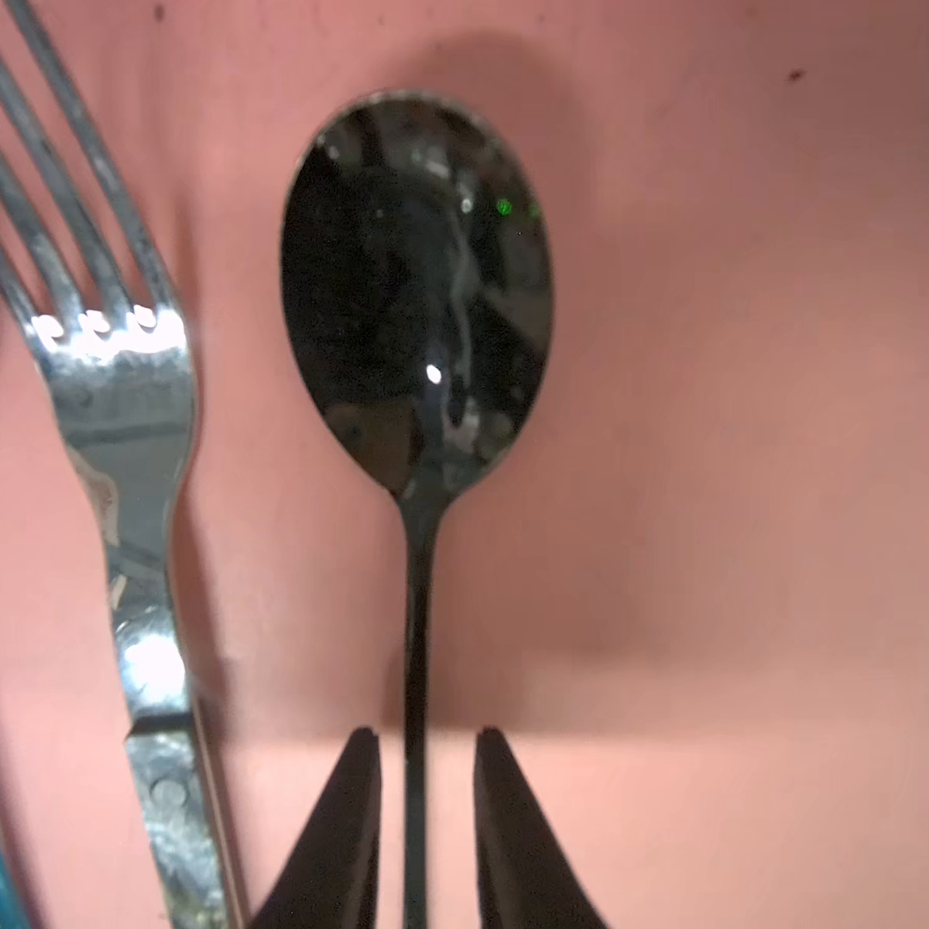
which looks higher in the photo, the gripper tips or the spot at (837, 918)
In the photo, the gripper tips appear higher than the spot at (837, 918).
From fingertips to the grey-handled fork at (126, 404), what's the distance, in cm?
Around 7.8 centimeters to the grey-handled fork at (126, 404).
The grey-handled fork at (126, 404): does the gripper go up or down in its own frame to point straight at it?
Shift up.
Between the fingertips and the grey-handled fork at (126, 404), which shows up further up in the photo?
The grey-handled fork at (126, 404) is further up in the photo.
